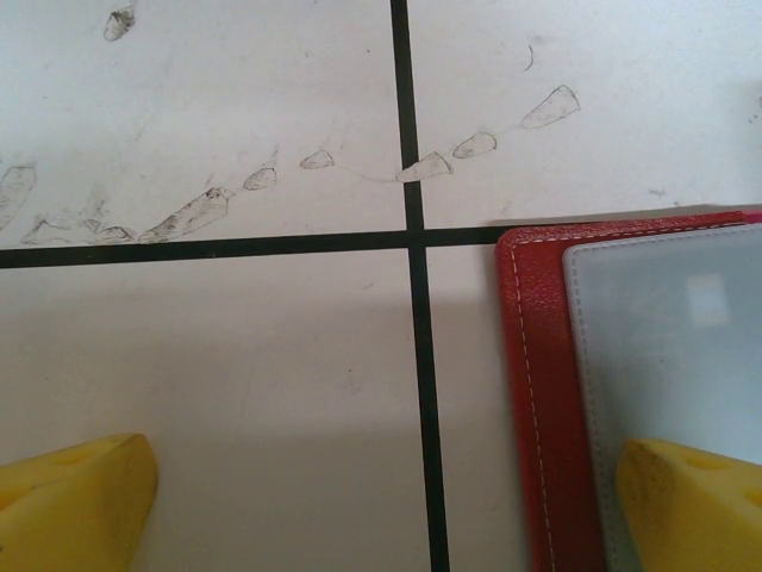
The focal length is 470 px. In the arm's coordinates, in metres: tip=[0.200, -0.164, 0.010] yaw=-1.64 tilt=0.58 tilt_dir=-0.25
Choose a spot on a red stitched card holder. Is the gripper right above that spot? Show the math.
Red stitched card holder: at (549, 414)
Where the gripper would land: (382, 453)
Gap right in the image ≈ 0.035 m
Gap up in the image ≈ 0.008 m
Image right, in the arm's axes = (cos(yaw), sin(yaw)) = (cos(-1.64), sin(-1.64)) = (-0.069, -0.998)
Image up, in the arm's axes = (-sin(yaw), cos(yaw)) = (0.998, -0.069)
Move = gap right × image right + gap up × image up = 0.035 × (-0.069, -0.998) + 0.008 × (0.998, -0.069) = (0.006, -0.035) m
Target = tip + move = (0.200, -0.164) + (0.006, -0.035) = (0.206, -0.199) m
Length of the move = √(0.006² + (-0.035)²) = 0.036 m
Lined up (within 0.02 m)? 0.036 ≥ 0.02, so no
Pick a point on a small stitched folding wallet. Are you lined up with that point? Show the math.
Small stitched folding wallet: at (593, 374)
Where the gripper would land: (382, 453)
Gap right in the image ≈ 0.044 m
Gap up in the image ≈ 0.017 m
Image right, in the arm's axes = (cos(yaw), sin(yaw)) = (cos(-1.64), sin(-1.64)) = (-0.069, -0.998)
Image up, in the arm's axes = (-sin(yaw), cos(yaw)) = (0.998, -0.069)
Move = gap right × image right + gap up × image up = 0.044 × (-0.069, -0.998) + 0.017 × (0.998, -0.069) = (0.014, -0.045) m
Target = tip + move = (0.200, -0.164) + (0.014, -0.045) = (0.214, -0.209) m
Length of the move = √(0.014² + (-0.045)²) = 0.047 m
Lined up (within 0.02 m)? 0.047 ≥ 0.02, so no
